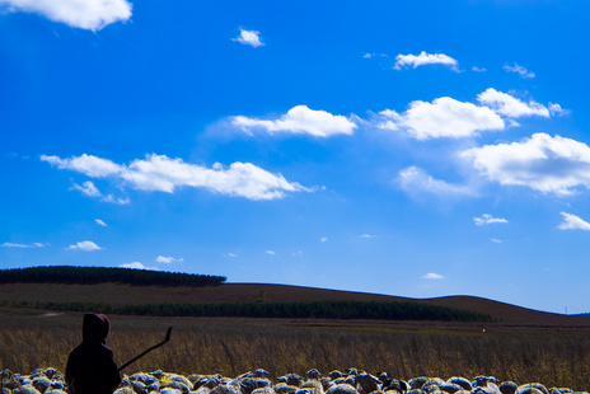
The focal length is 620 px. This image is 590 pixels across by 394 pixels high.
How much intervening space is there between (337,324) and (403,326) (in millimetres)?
7947

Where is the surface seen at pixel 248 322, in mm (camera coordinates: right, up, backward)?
(-4357, -11371, -57980)

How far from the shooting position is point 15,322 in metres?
35.2

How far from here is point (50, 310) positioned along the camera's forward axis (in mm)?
70990

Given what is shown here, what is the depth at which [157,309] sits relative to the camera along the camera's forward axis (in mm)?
76457

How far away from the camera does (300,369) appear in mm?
16508

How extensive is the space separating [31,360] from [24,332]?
7.93m

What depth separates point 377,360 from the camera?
1725 cm

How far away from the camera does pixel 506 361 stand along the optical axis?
1623 cm

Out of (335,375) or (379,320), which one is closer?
(335,375)

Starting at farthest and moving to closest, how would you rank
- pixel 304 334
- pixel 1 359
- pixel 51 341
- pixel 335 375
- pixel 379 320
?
pixel 379 320, pixel 304 334, pixel 51 341, pixel 1 359, pixel 335 375

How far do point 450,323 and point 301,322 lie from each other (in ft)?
66.1

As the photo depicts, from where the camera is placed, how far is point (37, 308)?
73.3 meters

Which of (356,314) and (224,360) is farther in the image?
(356,314)

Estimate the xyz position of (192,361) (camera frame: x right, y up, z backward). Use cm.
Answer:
(-278, -438, -1696)

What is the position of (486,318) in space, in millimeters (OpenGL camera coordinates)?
(23955, -15062, -80487)

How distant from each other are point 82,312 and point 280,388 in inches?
2540

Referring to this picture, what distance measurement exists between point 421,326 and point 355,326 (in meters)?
9.77

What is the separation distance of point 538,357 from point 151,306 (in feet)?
218

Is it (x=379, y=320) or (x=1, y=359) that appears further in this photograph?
(x=379, y=320)

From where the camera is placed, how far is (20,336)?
2169cm

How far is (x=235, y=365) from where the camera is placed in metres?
16.7

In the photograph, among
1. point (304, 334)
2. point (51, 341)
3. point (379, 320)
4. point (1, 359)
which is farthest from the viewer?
point (379, 320)
